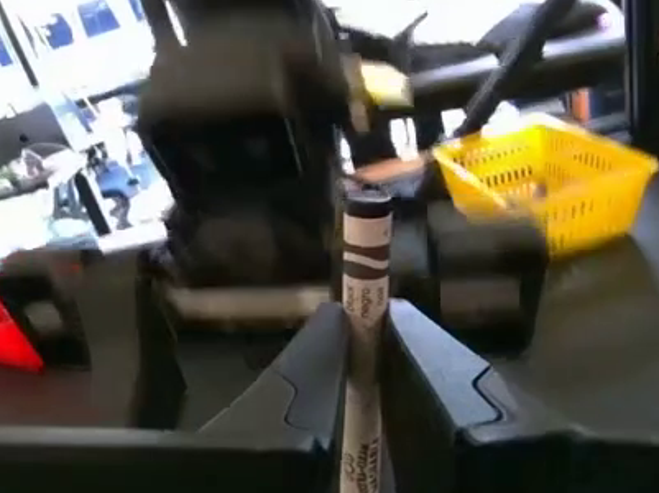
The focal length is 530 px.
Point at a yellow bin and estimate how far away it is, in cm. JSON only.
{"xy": [539, 166], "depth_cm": 50.7}
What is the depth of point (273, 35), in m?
0.142
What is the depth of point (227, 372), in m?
0.390
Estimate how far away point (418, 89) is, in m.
0.791
